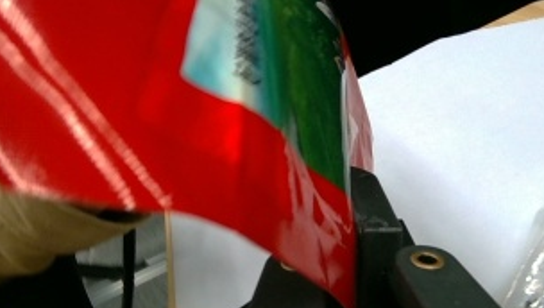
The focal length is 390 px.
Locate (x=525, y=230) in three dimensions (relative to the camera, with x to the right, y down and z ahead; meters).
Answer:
(0.170, 0.051, 0.246)

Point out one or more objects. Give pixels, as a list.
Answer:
- red film (319, 251)

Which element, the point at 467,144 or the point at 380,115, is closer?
the point at 467,144

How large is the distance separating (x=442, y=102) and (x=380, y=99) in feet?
0.242

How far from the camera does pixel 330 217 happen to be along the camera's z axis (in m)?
0.073

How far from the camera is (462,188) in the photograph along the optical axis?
0.295 m

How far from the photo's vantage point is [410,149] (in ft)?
1.167

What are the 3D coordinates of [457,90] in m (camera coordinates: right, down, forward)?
(0.197, -0.068, 0.402)

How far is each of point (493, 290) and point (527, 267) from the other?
0.026 meters

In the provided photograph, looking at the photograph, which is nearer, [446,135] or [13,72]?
[13,72]

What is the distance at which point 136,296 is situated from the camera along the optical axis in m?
1.294

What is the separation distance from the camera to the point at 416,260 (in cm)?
6.8

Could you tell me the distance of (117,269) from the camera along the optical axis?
1.378m

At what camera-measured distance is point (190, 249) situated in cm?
36.2

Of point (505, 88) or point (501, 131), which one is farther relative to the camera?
point (505, 88)

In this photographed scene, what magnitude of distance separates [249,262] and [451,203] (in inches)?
6.62

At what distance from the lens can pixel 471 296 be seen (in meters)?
0.057
